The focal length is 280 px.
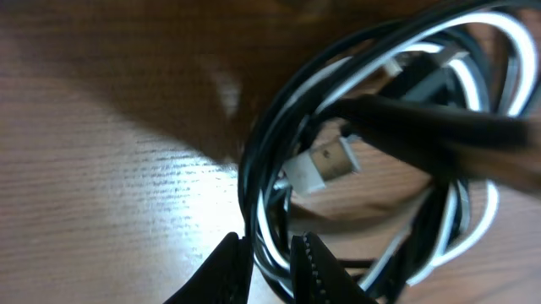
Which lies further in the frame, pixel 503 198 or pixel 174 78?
pixel 503 198

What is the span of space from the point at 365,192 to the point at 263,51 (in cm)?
8.4

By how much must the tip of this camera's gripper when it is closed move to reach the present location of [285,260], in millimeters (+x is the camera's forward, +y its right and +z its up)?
(10, 6, -8)

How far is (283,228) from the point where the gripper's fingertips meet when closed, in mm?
19

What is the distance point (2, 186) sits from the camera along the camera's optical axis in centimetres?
9.6

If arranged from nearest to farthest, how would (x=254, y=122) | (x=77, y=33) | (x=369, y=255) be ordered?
(x=77, y=33), (x=254, y=122), (x=369, y=255)

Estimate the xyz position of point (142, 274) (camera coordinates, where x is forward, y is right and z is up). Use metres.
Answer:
(0.130, -0.062, -0.058)

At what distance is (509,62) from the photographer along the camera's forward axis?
0.368 ft

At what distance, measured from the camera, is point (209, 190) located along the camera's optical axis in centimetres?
11.5

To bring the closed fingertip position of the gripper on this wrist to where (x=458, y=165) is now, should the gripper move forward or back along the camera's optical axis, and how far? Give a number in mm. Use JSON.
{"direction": "back", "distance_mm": 41}

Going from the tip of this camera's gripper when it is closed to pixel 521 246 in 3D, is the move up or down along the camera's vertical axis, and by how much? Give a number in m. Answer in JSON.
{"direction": "down", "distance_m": 0.033}

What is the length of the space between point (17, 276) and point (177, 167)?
8.5 centimetres

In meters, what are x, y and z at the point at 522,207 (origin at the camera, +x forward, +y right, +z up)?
(0.171, 0.157, -0.035)

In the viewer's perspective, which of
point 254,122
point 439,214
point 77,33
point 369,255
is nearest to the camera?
point 77,33

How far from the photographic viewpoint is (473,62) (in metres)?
0.102

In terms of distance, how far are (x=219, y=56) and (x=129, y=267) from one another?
104mm

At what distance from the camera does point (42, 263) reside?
0.377ft

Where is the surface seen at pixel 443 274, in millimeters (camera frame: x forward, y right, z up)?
(189, 119, -85)

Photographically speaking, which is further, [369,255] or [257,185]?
[369,255]

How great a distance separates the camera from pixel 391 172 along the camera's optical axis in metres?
0.132

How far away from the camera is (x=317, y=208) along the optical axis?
0.133 meters

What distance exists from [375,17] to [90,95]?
0.100 m

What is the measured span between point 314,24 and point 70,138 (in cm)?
9.2

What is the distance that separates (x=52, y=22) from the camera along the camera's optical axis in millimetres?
77

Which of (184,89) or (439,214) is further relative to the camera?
(439,214)

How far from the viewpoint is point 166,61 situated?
0.290ft

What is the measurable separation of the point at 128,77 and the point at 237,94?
36 mm
